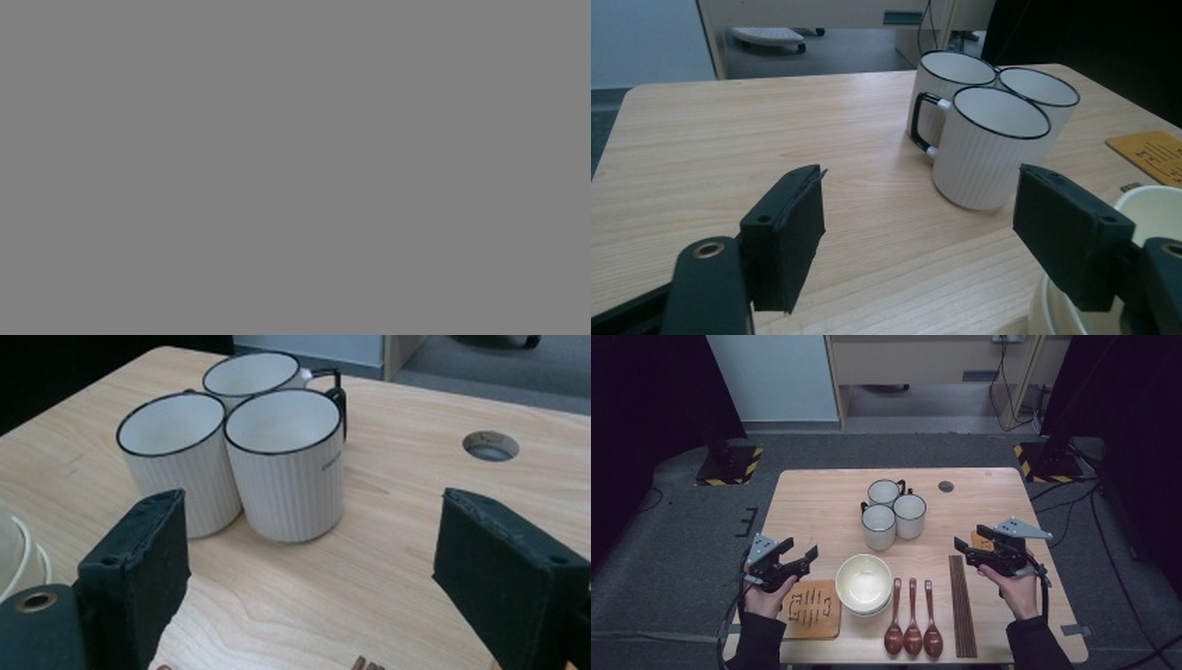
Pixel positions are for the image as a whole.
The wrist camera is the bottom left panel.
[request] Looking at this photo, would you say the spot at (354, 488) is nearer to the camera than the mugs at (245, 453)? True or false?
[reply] false
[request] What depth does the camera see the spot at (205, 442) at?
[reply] about 280 millimetres
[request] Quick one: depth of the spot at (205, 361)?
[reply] about 605 millimetres
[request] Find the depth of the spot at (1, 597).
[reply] about 204 millimetres
